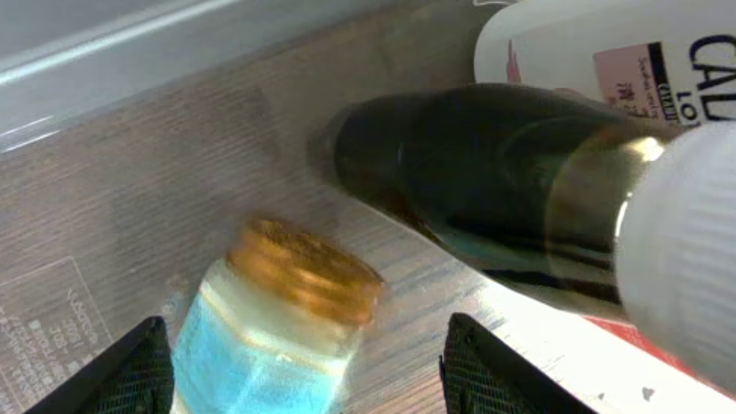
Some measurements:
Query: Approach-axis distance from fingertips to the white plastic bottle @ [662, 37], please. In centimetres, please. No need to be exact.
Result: about 2 centimetres
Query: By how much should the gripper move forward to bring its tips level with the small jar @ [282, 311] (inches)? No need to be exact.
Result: about 1 inch
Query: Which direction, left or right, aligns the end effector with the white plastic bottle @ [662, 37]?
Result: right
